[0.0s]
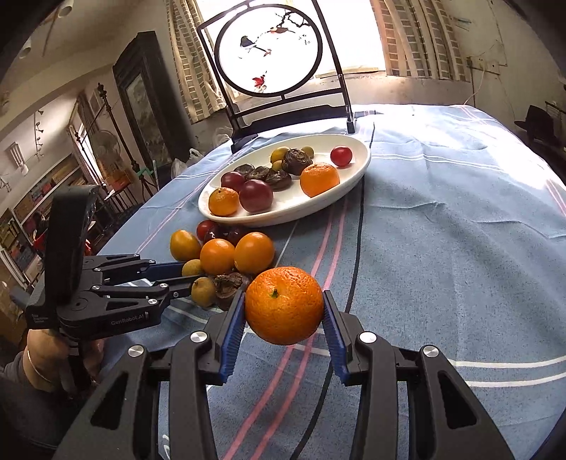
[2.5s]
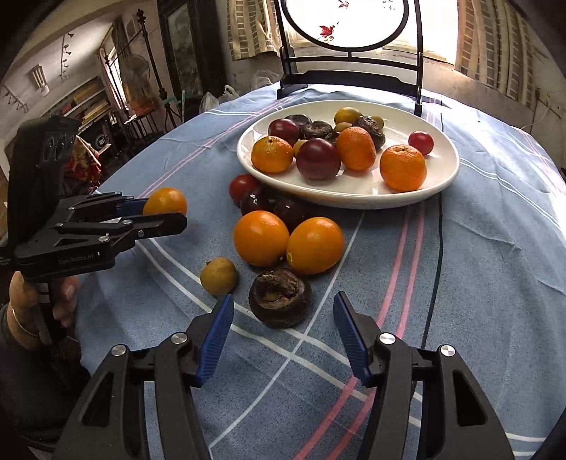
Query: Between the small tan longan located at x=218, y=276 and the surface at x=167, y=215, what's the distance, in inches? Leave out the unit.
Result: 2.5
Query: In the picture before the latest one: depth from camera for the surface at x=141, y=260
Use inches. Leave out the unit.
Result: 7.7
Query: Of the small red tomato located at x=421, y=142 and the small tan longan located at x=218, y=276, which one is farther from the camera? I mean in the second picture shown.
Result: small red tomato
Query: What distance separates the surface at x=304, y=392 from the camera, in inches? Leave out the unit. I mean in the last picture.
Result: 3.8
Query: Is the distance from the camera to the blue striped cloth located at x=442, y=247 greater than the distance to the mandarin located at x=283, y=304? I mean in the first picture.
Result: yes
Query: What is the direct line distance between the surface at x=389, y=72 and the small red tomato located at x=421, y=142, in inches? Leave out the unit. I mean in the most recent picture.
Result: 41.4
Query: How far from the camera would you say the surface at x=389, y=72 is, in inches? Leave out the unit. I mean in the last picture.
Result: 30.9
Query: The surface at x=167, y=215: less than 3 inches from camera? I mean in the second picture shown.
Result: no
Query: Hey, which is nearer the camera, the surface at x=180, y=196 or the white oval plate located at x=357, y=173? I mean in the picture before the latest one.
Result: white oval plate located at x=357, y=173
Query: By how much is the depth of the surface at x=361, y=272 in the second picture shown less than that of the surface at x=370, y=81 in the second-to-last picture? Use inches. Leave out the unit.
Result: 29.1
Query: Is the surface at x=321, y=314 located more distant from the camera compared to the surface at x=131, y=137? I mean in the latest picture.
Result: no
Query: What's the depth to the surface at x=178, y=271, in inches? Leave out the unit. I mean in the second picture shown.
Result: 6.5
